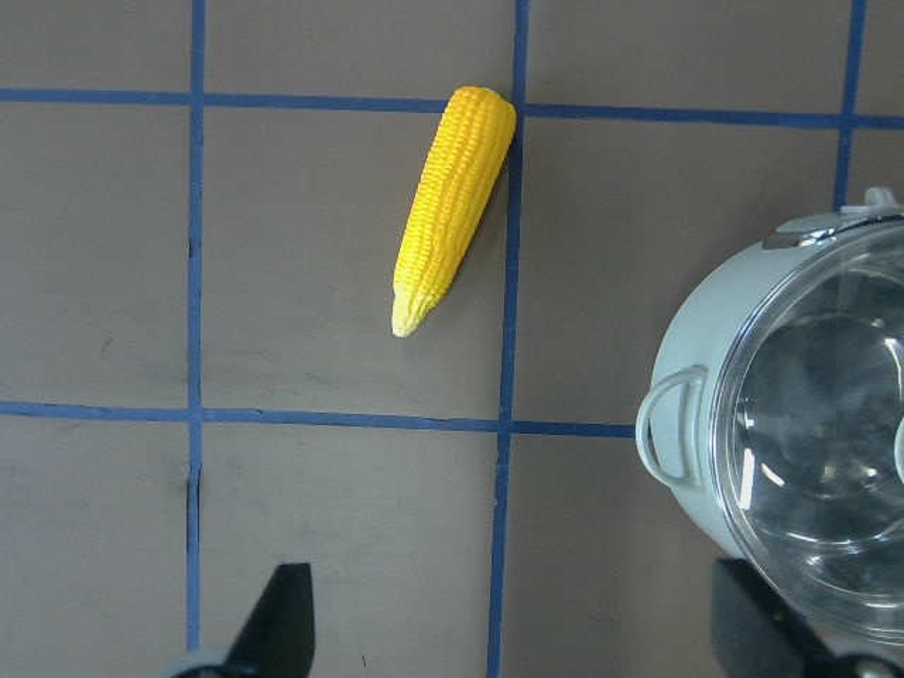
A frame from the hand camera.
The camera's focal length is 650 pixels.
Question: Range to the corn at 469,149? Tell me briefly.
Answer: The corn at 469,149 has a depth from the camera of 17.4 inches.

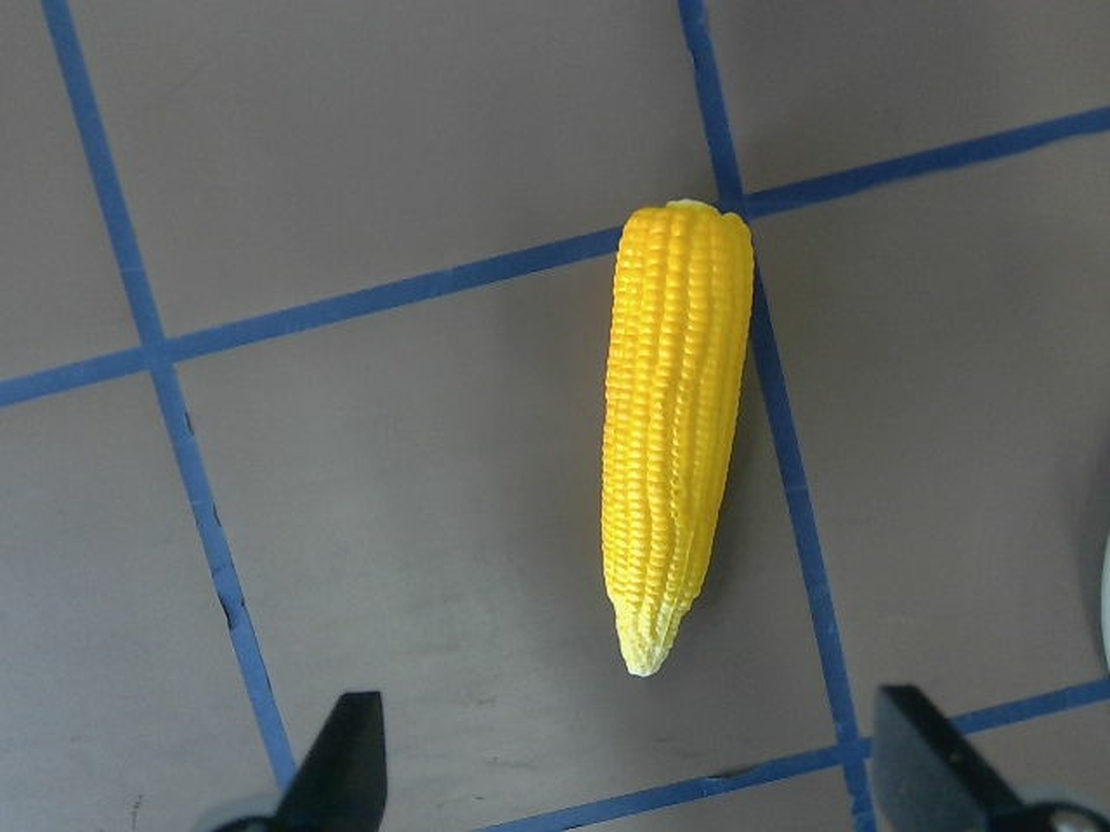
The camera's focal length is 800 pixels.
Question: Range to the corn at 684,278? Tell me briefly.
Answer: The corn at 684,278 has a depth from the camera of 10.9 inches.

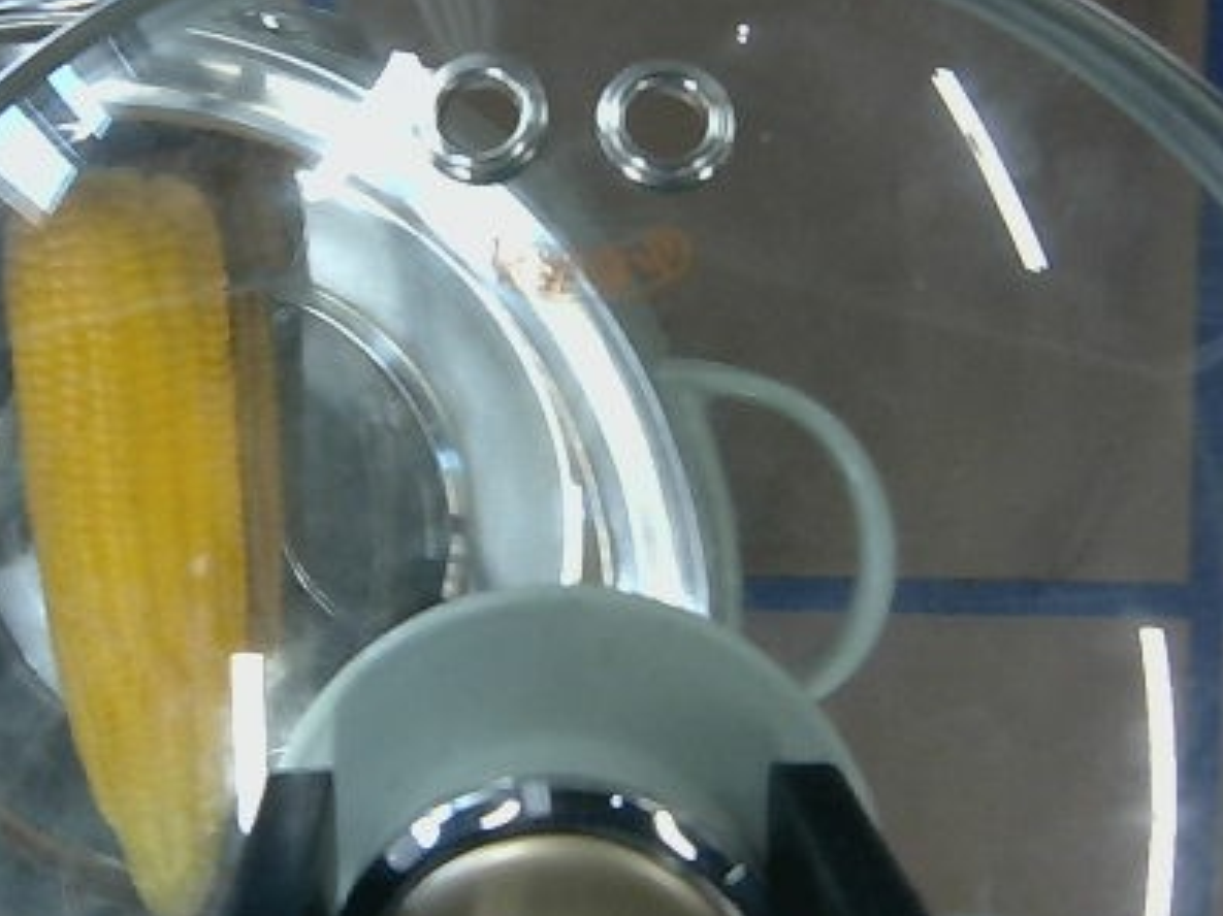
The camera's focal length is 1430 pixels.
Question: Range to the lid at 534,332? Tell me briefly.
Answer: The lid at 534,332 has a depth from the camera of 10.3 inches.

